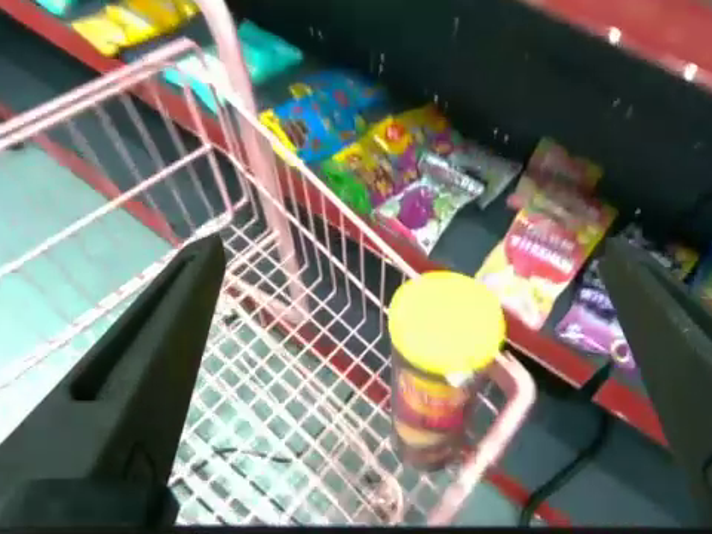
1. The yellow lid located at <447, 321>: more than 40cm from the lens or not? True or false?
false
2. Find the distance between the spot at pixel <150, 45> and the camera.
Roughly 85.8cm.
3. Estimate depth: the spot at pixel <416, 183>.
Roughly 70.3cm.
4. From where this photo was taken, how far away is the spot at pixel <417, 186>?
Depth: 69.9cm.
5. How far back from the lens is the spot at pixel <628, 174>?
70.9cm from the camera.
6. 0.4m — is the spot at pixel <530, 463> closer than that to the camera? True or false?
false
